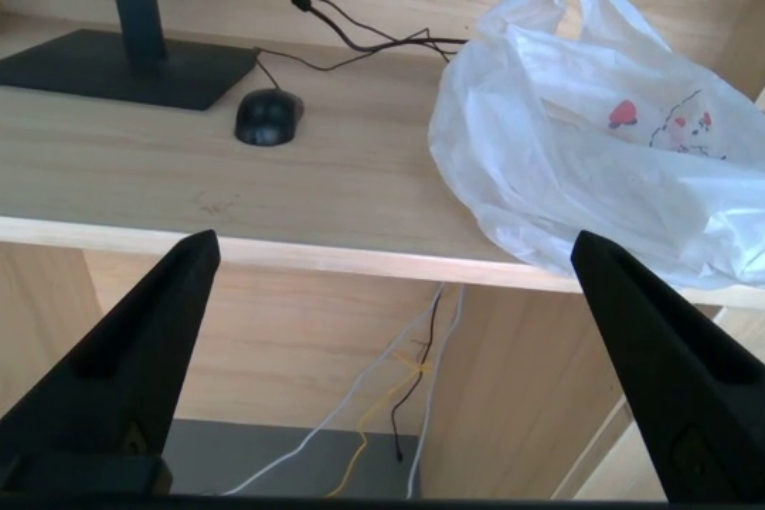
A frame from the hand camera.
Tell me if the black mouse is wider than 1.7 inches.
yes

